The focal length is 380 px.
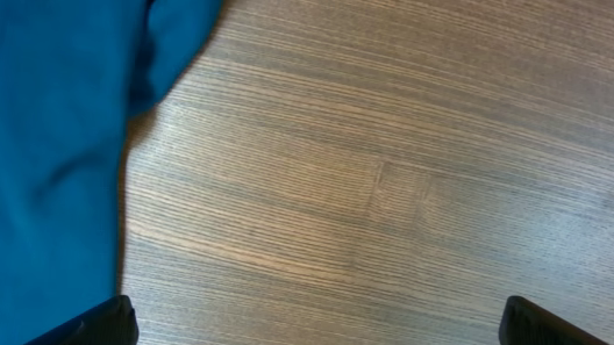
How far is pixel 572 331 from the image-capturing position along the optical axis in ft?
0.228

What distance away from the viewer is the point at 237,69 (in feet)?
0.848

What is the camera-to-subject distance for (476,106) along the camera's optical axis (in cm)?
26.6

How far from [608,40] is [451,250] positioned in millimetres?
191

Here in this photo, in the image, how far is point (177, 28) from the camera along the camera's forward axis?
24.1cm

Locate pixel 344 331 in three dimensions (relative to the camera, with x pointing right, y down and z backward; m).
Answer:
(0.028, 0.119, -0.277)

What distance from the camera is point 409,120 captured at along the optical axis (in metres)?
0.265

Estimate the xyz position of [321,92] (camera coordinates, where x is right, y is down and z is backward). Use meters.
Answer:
(0.010, -0.055, -0.262)

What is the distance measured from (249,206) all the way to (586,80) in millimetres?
261

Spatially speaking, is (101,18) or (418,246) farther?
(418,246)

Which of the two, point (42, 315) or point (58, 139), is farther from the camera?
point (42, 315)

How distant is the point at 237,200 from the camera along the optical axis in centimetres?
26.6

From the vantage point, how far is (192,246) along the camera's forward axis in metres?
0.268

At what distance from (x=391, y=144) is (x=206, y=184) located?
0.434 ft

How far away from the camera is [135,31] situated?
228 millimetres

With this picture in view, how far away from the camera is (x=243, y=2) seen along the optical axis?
255 millimetres

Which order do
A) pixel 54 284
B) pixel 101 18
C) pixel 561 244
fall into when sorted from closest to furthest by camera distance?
1. pixel 101 18
2. pixel 54 284
3. pixel 561 244

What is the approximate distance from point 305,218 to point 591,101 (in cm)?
22.7

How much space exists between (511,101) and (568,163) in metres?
0.065

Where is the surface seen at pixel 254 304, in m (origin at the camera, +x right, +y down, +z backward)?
(-0.038, 0.096, -0.273)

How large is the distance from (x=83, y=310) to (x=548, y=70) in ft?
1.214

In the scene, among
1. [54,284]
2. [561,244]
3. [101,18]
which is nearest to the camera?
[101,18]

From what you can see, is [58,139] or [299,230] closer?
[58,139]
